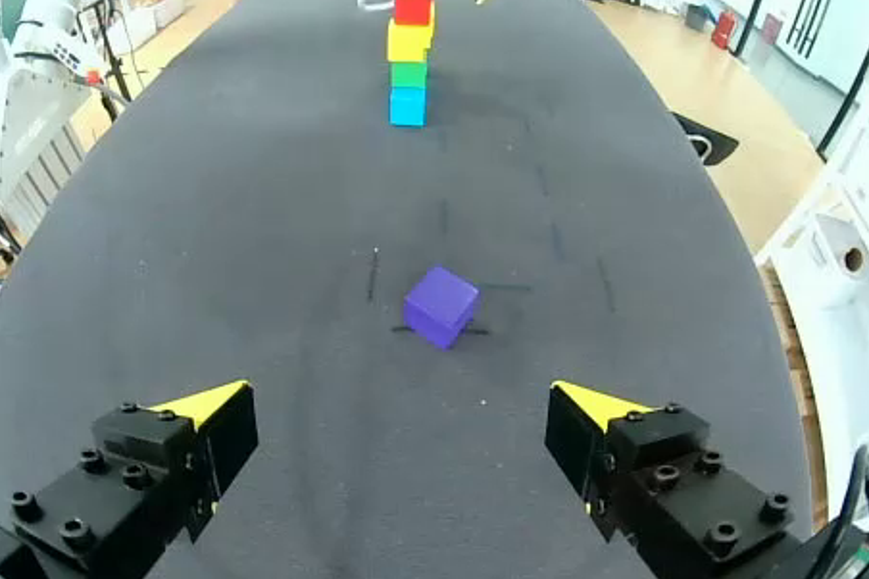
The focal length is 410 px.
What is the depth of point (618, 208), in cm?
30.5
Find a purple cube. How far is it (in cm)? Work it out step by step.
Pixel: (441, 306)
Edge pixels: (416, 287), (466, 325)
Span in pixels = sqrt((466 - 416)^2 + (325 - 287)^2) = 63 px
True span: about 3.4 cm
Depth = focal length * true span / span in pixels = 410 * 3.4 / 63 = 22.1 cm
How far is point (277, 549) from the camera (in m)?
0.153
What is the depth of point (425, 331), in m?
0.227
